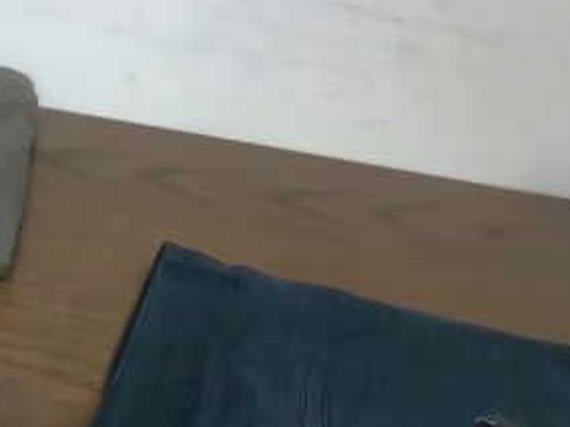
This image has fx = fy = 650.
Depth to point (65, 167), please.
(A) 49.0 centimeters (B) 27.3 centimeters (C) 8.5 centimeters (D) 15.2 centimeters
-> (A) 49.0 centimeters
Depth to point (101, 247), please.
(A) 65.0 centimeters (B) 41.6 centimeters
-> (B) 41.6 centimeters
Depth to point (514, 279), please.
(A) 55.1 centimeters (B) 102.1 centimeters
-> (A) 55.1 centimeters
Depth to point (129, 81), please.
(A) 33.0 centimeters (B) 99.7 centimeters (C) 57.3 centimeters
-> (C) 57.3 centimeters
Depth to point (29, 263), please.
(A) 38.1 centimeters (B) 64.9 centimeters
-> (A) 38.1 centimeters
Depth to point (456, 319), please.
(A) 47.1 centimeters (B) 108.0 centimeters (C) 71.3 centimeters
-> (A) 47.1 centimeters
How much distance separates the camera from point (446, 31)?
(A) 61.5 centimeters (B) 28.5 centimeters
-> (A) 61.5 centimeters
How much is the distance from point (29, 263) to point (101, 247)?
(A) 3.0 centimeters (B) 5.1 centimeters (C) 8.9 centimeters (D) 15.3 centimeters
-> (B) 5.1 centimeters
